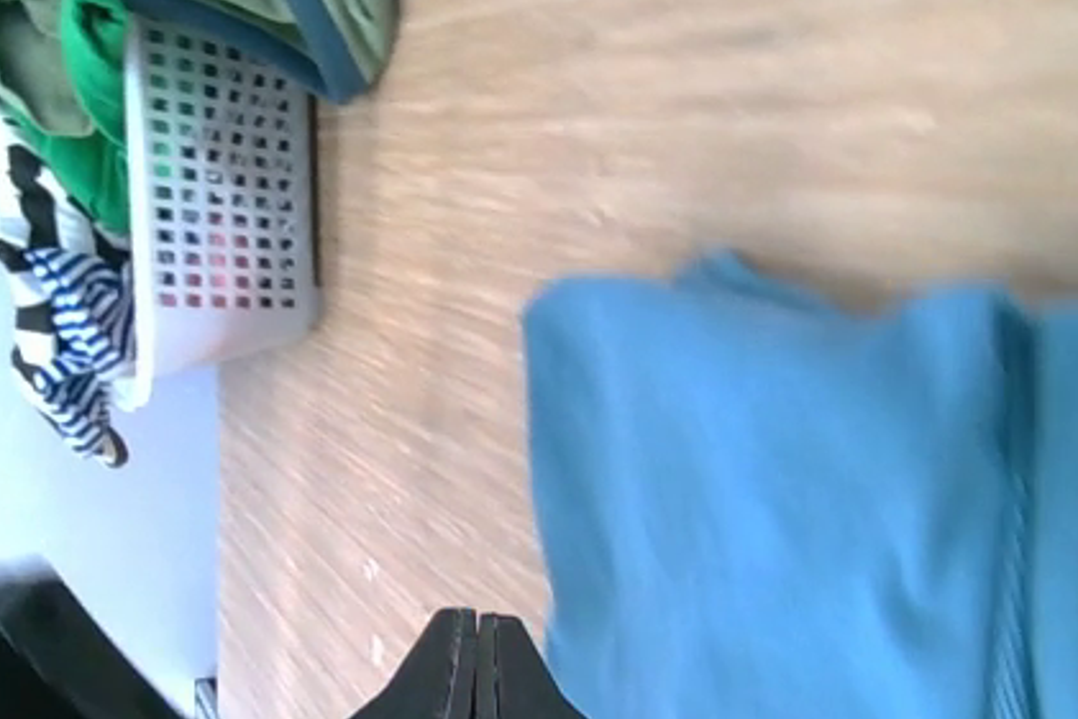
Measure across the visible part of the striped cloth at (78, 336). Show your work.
Actual span: about 23.3 cm
Edges: (9, 119), (119, 465)
Span in the image = sqrt((119 - 9)^2 + (465 - 119)^2) = 363 px
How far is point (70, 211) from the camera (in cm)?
56.2
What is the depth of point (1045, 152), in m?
0.19
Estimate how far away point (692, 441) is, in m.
0.24
